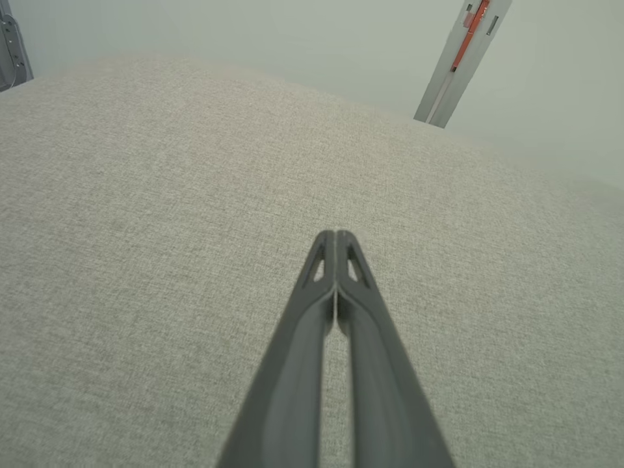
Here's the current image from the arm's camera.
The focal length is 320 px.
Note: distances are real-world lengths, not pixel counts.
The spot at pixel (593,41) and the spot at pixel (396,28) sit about 38.6 cm from each other.
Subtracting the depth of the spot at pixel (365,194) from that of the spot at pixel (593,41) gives 30.0 cm.
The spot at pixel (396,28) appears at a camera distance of 62.0 cm.
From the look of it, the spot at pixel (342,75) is 69.6 cm from the camera.
